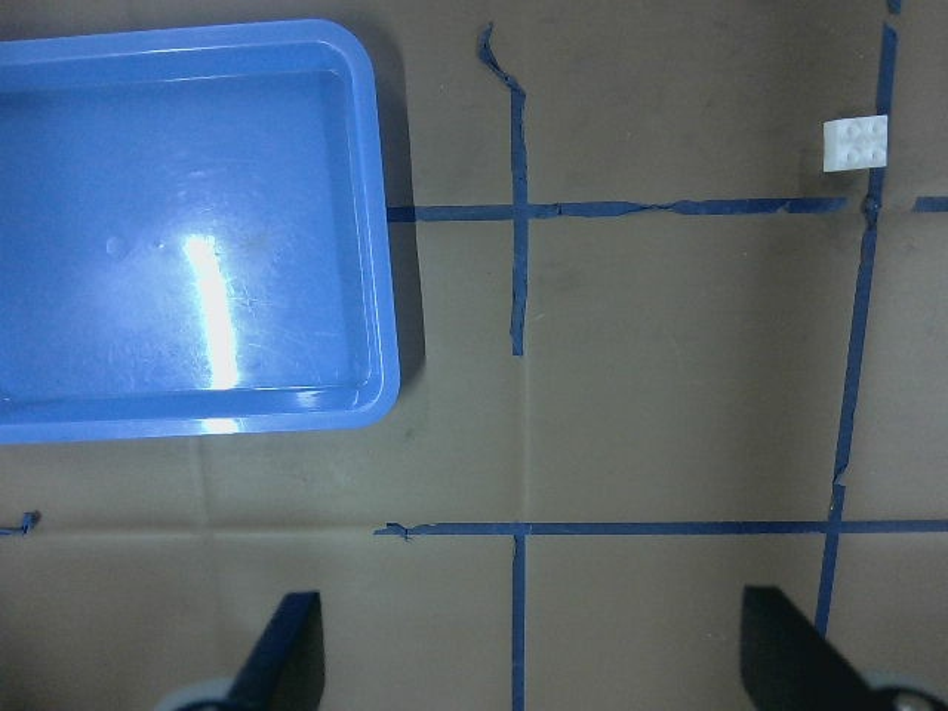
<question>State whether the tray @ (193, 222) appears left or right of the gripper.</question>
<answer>left</answer>
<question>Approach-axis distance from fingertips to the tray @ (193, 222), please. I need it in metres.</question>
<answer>0.333 m</answer>
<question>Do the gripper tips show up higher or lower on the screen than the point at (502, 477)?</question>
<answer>lower</answer>
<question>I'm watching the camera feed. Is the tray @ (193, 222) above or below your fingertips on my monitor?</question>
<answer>above</answer>
